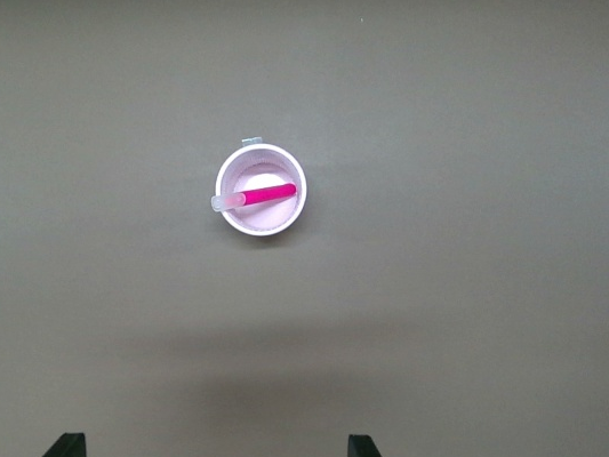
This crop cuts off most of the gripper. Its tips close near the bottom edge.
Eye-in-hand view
Would moving the gripper 7.7 in in its pointing direction leave it still before the pink marker? Reply YES or NO.

YES

If I want the jaws centered on the pink marker vertically in the wrist view, how far up or down do I go? (Unit: inches)

4.5 in up

